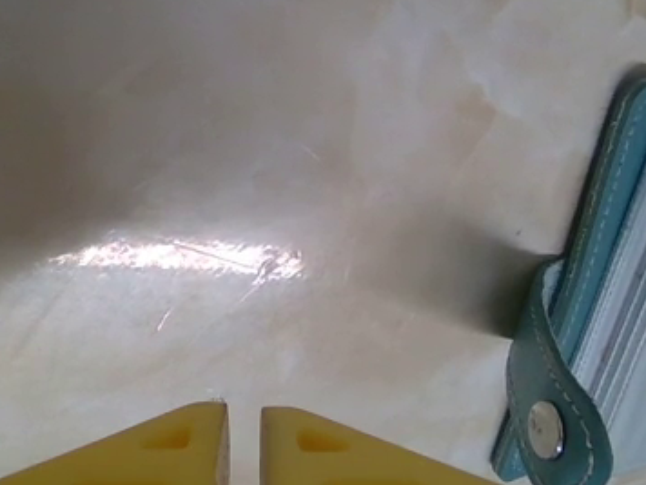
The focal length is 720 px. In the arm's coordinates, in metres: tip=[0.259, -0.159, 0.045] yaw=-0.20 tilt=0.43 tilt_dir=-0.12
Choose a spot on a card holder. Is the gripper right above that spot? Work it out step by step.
Card holder: at (552, 444)
Where the gripper would land: (163, 305)
Gap right in the image ≈ 0.056 m
Gap up in the image ≈ -0.020 m
Image right, in the arm's axes = (cos(yaw), sin(yaw)) = (cos(-0.20), sin(-0.20)) = (0.980, -0.199)
Image up, in the arm's axes = (-sin(yaw), cos(yaw)) = (0.199, 0.980)
Move = gap right × image right + gap up × image up = 0.056 × (0.980, -0.199) + (-0.020) × (0.199, 0.980) = (0.051, -0.031) m
New position = tip + move = (0.259, -0.159) + (0.051, -0.031) = (0.310, -0.190) m
Length of the move = √(0.051² + (-0.031)²) = 0.060 m
Lined up (within 0.02 m)? 0.060 ≥ 0.02, so no
